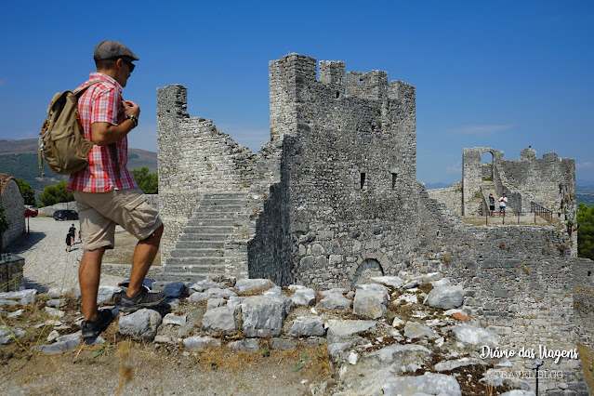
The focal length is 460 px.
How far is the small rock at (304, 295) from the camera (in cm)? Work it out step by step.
Opposite edges: (290, 296), (315, 296)
Real span ≈ 33.0 cm
Span in pixels = 315 - 290 = 25 px
Depth = focal length × real span / span in pixels = 460 × 33.0 / 25 = 607.2 cm
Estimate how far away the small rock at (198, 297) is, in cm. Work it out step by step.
Opposite edges: (187, 297), (208, 297)
Real span ≈ 26.7 cm
Span in pixels = 208 - 187 = 21 px
Depth = focal length × real span / span in pixels = 460 × 26.7 / 21 = 584.9 cm
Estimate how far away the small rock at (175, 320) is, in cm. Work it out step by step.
Opposite edges: (162, 318), (186, 320)
Real span ≈ 27.1 cm
Span in pixels = √((186 - 162)² + (320 - 318)²) = 24 px
Depth = focal length × real span / span in pixels = 460 × 27.1 / 24 = 519.4 cm
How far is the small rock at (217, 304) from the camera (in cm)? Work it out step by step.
Opposite edges: (206, 307), (226, 300)
Real span ≈ 26.0 cm
Span in pixels = √((226 - 206)² + (307 - 300)²) = 21 px
Depth = focal length × real span / span in pixels = 460 × 26.0 / 21 = 569.5 cm
